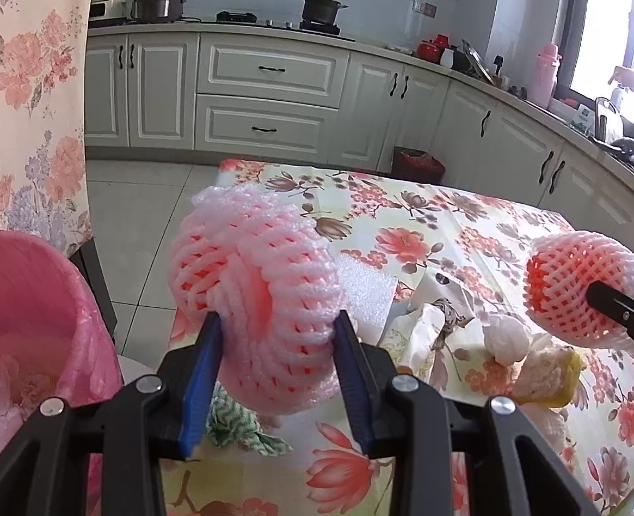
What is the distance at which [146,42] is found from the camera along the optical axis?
1235 millimetres

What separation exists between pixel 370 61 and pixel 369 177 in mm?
1247

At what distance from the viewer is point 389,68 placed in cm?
150.1

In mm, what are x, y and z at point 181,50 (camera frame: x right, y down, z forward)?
(-633, -1002, 1304)

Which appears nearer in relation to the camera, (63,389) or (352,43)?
(63,389)

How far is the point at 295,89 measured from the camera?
59.96 inches

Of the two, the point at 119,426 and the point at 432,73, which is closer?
the point at 119,426

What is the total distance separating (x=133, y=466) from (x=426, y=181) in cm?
177.8

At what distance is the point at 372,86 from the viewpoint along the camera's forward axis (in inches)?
61.36

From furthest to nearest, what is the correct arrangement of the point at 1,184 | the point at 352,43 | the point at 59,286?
the point at 352,43, the point at 1,184, the point at 59,286

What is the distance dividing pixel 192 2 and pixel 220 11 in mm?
193

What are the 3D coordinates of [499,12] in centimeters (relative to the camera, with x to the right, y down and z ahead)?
(112.5, -138.0, 134.8)

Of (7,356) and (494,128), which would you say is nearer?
(7,356)

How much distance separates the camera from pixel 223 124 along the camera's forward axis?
159.2cm

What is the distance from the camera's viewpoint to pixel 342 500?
0.19m

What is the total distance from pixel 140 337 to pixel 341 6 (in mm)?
1861

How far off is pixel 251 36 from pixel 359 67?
55.8cm

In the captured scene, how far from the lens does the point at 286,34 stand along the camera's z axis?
4.348 ft

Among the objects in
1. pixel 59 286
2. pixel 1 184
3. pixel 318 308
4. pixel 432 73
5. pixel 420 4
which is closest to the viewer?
pixel 318 308

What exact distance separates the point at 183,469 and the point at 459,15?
8.400 feet

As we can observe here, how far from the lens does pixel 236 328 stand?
112 millimetres

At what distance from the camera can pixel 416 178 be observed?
1.64 m

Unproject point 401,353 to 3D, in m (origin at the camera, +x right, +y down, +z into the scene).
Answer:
(0.062, 0.069, 0.234)
